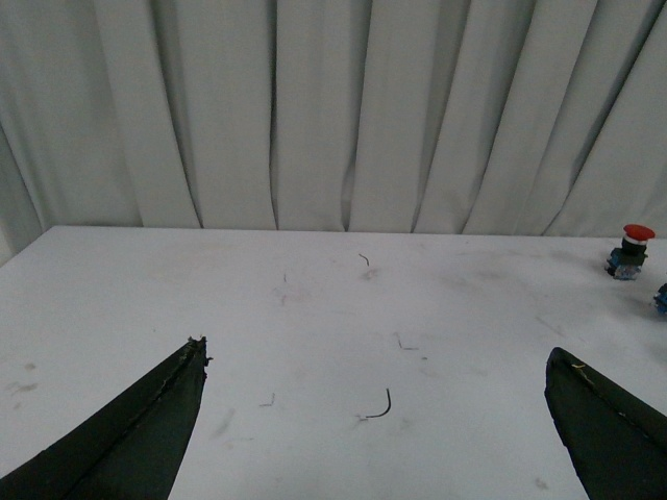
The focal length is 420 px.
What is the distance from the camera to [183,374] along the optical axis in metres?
0.086

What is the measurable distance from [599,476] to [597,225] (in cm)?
74.4

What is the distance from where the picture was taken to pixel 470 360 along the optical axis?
461 millimetres

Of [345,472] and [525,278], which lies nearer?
[345,472]

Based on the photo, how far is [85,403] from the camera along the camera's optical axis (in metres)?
0.390

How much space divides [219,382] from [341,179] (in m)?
0.354

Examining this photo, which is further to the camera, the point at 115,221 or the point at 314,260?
the point at 115,221

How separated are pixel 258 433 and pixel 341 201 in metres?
0.394

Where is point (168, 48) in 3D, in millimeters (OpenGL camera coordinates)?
(-214, 269, -534)

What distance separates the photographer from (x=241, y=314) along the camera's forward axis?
0.515m

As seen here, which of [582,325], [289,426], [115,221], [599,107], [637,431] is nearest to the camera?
[637,431]

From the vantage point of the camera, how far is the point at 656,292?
58.8cm

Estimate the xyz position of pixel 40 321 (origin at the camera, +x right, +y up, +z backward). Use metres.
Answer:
(-0.349, -0.078, -0.490)

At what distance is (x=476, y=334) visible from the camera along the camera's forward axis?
19.59 inches

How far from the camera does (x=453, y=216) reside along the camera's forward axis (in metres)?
0.689

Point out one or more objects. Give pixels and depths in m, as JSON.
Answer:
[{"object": "red button", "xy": [630, 251], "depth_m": 0.592}]

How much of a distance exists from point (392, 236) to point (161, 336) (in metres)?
0.392

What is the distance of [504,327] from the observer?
20.20 inches
